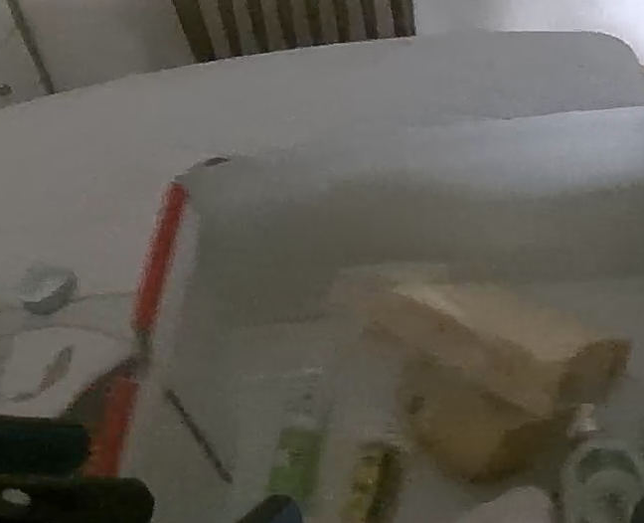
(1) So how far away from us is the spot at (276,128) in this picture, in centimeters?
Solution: 56.9 cm.
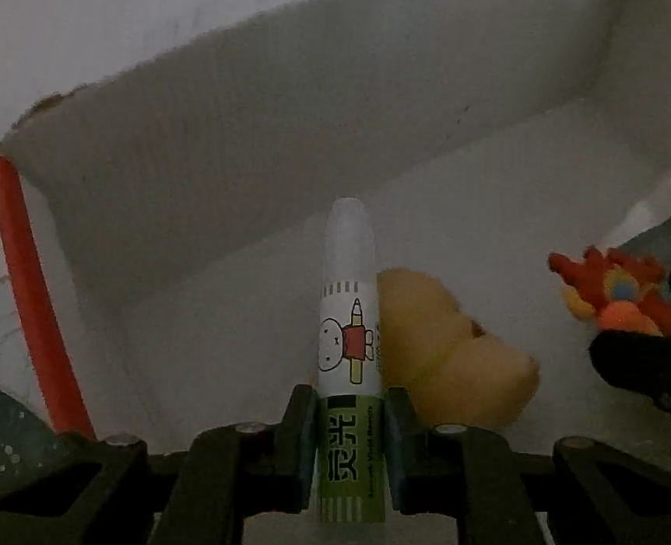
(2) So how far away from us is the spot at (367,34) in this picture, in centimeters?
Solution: 19.3 cm.
